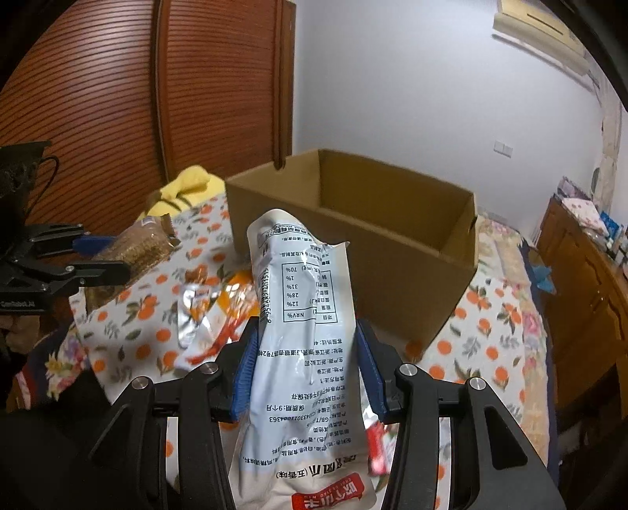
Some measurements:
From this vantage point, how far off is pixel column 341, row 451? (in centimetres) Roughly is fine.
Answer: About 7 cm.
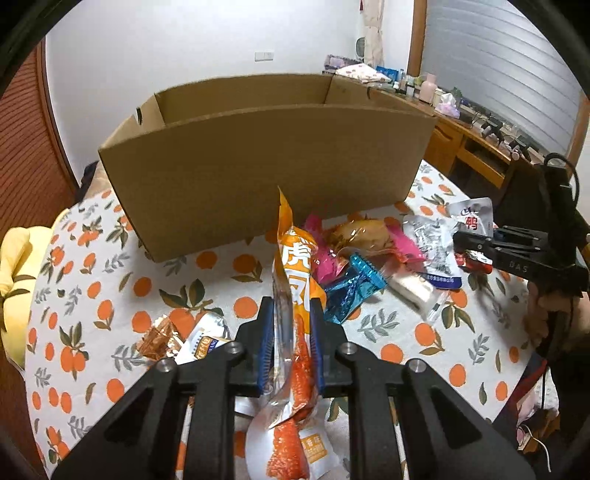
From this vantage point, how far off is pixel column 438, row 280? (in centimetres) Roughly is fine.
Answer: About 18 cm.
